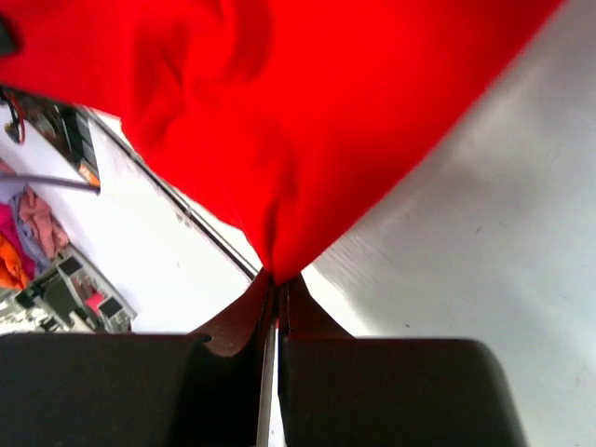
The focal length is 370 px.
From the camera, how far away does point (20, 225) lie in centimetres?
57.7

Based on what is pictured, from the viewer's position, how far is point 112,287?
2.175ft

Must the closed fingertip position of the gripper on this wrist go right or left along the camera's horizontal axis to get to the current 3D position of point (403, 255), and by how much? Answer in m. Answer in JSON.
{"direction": "right", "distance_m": 0.047}

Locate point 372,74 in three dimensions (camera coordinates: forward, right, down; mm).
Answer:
(100, 20, -43)

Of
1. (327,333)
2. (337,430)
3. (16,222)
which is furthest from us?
(16,222)

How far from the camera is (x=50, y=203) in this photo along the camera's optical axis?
558 millimetres

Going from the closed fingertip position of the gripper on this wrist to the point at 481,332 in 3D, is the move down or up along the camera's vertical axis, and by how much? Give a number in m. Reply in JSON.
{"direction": "down", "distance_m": 0.024}

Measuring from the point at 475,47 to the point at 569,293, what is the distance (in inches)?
3.07

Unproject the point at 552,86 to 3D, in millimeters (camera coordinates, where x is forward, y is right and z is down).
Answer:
(81, 57, -32)

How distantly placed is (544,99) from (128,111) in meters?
0.15

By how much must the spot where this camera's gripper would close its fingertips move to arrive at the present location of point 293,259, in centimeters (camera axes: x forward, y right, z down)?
(-1.4, 0.5, -0.5)

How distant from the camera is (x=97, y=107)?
17.6cm

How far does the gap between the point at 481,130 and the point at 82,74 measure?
171 millimetres

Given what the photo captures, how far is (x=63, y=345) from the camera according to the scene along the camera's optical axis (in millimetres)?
33

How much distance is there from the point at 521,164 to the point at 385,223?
5.3 centimetres

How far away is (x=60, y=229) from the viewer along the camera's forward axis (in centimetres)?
63.9

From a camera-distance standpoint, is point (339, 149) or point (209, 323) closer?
point (209, 323)

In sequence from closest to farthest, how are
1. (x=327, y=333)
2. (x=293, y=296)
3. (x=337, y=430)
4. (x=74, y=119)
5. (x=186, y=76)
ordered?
(x=337, y=430), (x=327, y=333), (x=293, y=296), (x=186, y=76), (x=74, y=119)

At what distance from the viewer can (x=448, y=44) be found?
0.281ft

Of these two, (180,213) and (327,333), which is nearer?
(327,333)

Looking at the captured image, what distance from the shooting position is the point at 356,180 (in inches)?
4.80

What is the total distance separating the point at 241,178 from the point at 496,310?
106 mm

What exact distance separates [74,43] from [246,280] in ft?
0.51

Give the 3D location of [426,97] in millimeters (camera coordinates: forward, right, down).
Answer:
(96, 34, -35)

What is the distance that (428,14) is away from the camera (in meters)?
0.08

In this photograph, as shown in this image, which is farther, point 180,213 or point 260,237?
point 180,213

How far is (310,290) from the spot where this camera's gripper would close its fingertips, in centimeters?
5.8
